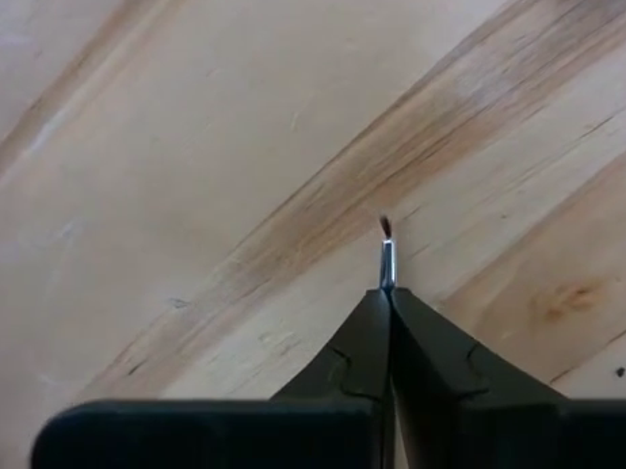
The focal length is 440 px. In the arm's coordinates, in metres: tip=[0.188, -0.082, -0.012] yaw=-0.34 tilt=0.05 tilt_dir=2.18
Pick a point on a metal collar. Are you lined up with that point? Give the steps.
Metal collar: at (386, 269)
Spot straight below the gripper: (387, 297)
Gap right in the image ≈ 0.000 m
Gap up in the image ≈ 0.009 m
Image right, in the arm's axes = (cos(yaw), sin(yaw)) = (cos(-0.34), sin(-0.34)) = (0.943, -0.333)
Image up, in the arm's axes = (-sin(yaw), cos(yaw)) = (0.333, 0.943)
Move = gap right × image right + gap up × image up = 0.000 × (0.943, -0.333) + 0.009 × (0.333, 0.943) = (0.003, 0.008) m
New position = tip + move = (0.188, -0.082) + (0.003, 0.008) = (0.191, -0.074) m
Distance to move = √(0.003² + 0.008²) = 0.009 m
Lined up (within 0.02 m)? 0.009 < 0.02, so yes
